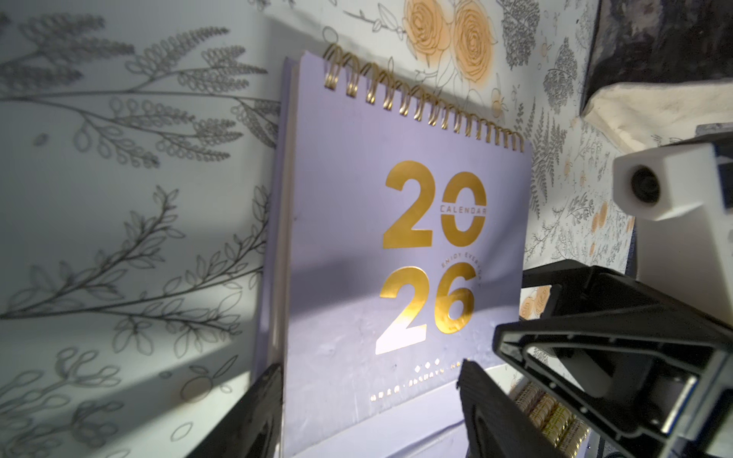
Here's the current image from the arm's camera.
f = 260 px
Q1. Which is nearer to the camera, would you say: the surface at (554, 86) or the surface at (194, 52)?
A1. The surface at (194, 52)

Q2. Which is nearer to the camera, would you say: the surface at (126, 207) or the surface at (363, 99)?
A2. The surface at (126, 207)

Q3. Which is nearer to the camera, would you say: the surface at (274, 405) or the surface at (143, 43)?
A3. The surface at (143, 43)

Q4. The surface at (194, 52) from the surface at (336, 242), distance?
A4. 0.071 m

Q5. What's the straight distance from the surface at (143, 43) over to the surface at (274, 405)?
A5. 0.109 m

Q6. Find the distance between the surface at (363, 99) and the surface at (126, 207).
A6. 0.083 m

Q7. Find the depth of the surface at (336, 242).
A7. 0.102 m

